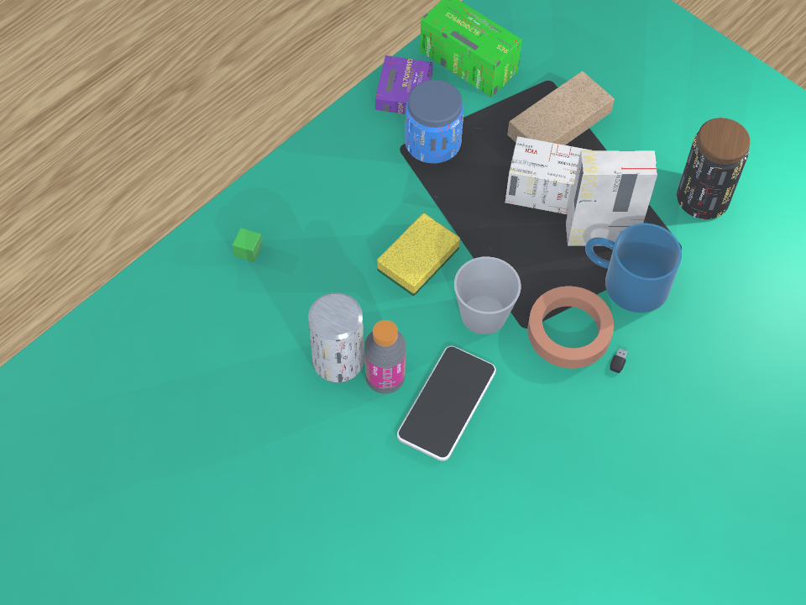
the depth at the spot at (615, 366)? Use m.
about 1.77 m

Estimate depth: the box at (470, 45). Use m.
about 1.95 m

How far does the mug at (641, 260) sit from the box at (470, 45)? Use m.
about 0.39 m

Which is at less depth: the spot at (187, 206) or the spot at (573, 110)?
the spot at (573, 110)

